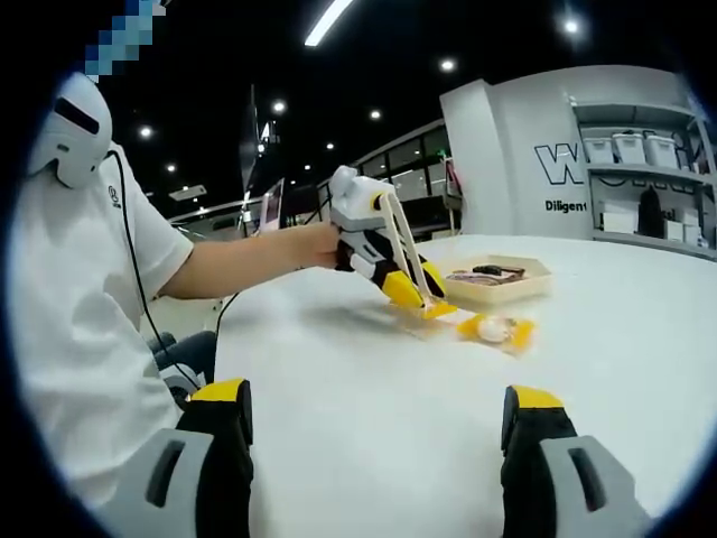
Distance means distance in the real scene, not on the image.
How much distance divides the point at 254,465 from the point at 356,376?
117 mm

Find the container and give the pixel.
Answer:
[499,280]

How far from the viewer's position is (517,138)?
6.300 ft

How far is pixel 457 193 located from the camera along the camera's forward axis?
2.492 m

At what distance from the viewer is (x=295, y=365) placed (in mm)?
220

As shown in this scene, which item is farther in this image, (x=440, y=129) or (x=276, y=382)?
(x=440, y=129)

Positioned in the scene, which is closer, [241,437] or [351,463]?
[241,437]

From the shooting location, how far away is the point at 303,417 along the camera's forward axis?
5.80 inches

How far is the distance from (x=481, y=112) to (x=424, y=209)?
159.3cm

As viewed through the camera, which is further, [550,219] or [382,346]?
[550,219]

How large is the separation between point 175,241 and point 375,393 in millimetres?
374

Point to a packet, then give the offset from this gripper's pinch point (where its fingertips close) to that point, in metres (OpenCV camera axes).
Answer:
(499,328), offset (0.110, -0.008, 0.070)

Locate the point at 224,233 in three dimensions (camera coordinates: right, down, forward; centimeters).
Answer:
(-346.4, -107.5, 474.2)

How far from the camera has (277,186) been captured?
933mm

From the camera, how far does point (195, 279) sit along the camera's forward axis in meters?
0.301

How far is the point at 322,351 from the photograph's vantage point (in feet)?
0.804

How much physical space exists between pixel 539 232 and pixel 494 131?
3.977 feet

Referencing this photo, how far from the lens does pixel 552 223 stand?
193.1cm

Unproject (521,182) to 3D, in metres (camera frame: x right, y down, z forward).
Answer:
(1.663, -1.075, 2.074)
